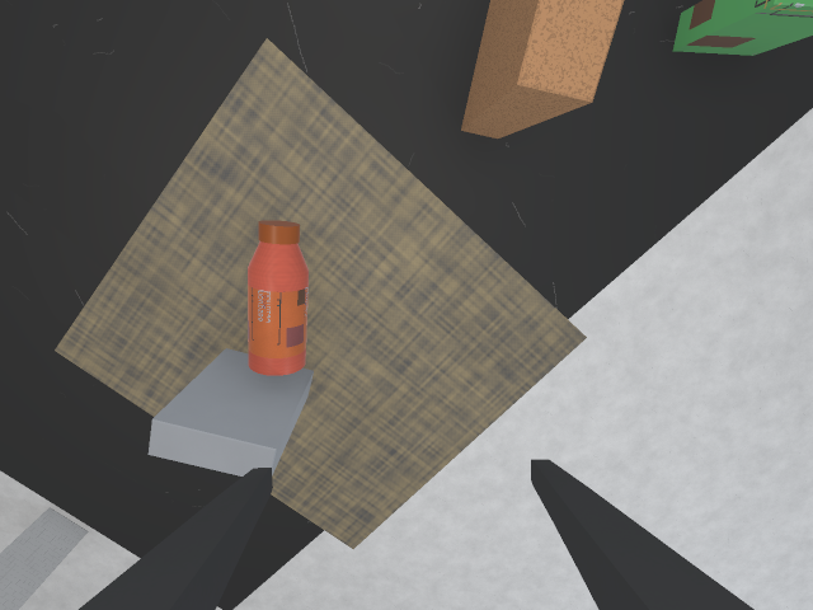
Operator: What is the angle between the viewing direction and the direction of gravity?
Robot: 18°
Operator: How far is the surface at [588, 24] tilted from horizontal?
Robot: 0°
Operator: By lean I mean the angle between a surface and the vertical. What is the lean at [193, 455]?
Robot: 90°
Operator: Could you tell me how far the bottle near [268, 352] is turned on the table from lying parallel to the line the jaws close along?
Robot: 83°
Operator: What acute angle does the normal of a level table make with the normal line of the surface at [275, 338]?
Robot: 11°
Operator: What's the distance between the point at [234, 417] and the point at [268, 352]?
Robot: 5.4 cm
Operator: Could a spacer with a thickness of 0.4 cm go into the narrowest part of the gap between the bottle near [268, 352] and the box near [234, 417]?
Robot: Yes
